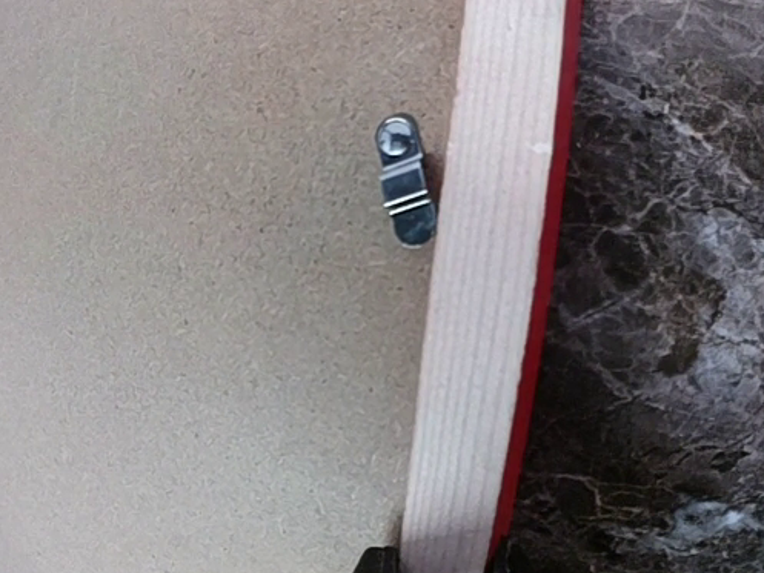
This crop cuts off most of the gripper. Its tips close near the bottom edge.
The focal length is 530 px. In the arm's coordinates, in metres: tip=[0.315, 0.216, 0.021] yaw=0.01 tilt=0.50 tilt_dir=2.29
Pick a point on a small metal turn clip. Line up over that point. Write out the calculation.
Small metal turn clip: at (409, 202)
Where the gripper would land: (443, 568)
Error right in the image ≈ -0.005 m
Error up in the image ≈ 0.069 m
Image right, in the arm's axes = (cos(yaw), sin(yaw)) = (cos(0.01), sin(0.01)) = (1.000, 0.010)
Image up, in the arm's axes = (-sin(yaw), cos(yaw)) = (-0.010, 1.000)
Move = error right × image right + error up × image up = -0.005 × (1.000, 0.010) + 0.069 × (-0.010, 1.000) = (-0.006, 0.069) m
Target = tip + move = (0.315, 0.216) + (-0.006, 0.069) = (0.309, 0.285) m
Length of the move = √((-0.006)² + 0.069²) = 0.069 m
Already lined up (within 0.02 m)? 0.069 ≥ 0.02, so no
